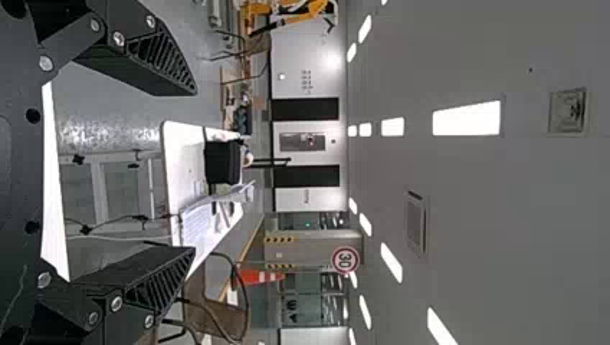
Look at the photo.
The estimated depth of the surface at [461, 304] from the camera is 10 feet.
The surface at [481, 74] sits 9 feet from the camera.
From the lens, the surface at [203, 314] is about 6 feet away.
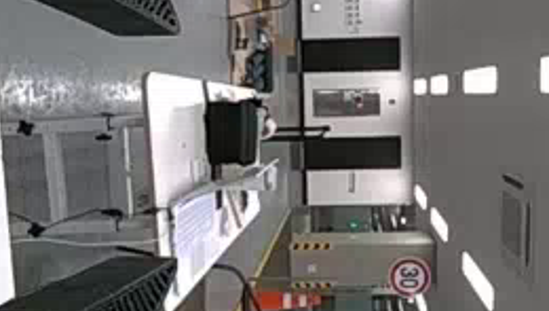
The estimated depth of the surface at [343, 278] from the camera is 24 feet.
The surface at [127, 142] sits 8 feet from the camera.
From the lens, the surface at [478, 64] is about 16 feet away.
